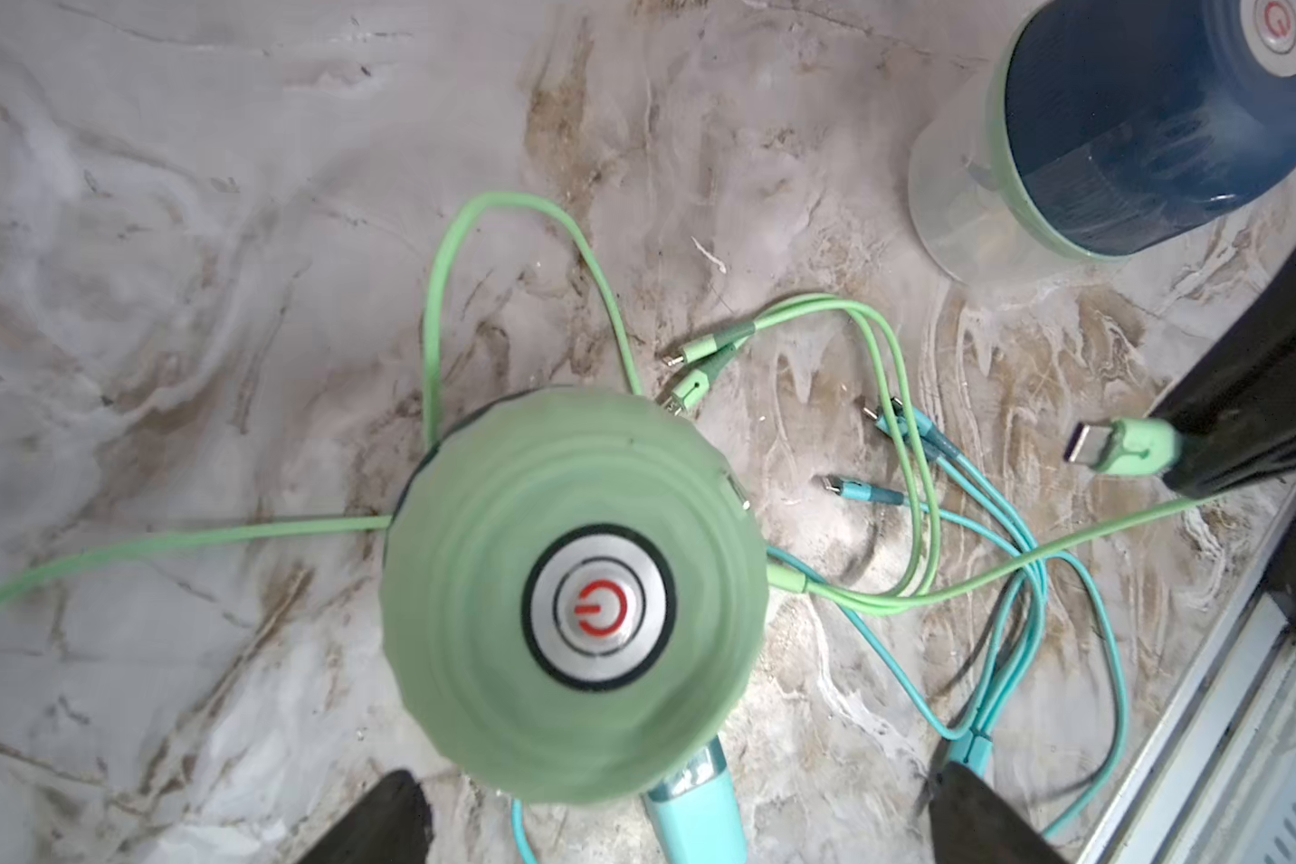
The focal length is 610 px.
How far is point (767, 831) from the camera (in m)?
0.243
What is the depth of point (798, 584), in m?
0.248
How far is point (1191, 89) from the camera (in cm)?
16.8
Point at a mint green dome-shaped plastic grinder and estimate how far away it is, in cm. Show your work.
Pixel: (576, 549)
Edge pixels: (383, 571), (764, 620)
Apparent span = √((764 − 383)² + (620 − 571)²) = 384 px
True span ≈ 7.4 cm
Depth = focal length × true span ÷ apparent span = 610 × 7.4 ÷ 384 = 11.8 cm
